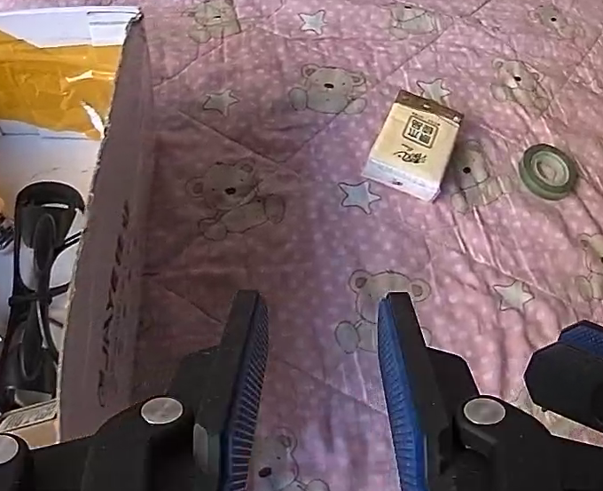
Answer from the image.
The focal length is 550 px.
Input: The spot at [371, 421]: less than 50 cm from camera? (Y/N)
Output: Y
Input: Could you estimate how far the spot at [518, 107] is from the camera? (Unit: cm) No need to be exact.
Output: 43 cm
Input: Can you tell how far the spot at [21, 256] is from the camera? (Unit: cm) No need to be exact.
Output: 31 cm
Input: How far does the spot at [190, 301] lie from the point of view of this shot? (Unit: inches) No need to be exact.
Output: 13 in
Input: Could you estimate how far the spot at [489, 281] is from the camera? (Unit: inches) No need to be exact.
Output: 14 in
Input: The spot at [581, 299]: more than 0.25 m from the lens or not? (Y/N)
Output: Y
